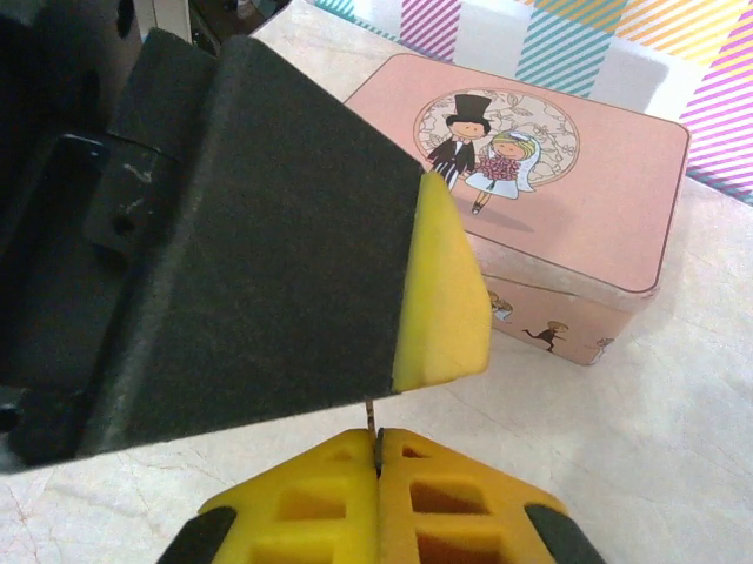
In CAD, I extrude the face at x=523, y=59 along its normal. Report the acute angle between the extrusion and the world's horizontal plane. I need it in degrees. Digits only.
3
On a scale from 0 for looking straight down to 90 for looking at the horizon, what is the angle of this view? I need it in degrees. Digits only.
37
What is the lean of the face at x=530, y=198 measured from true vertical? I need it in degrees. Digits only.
89
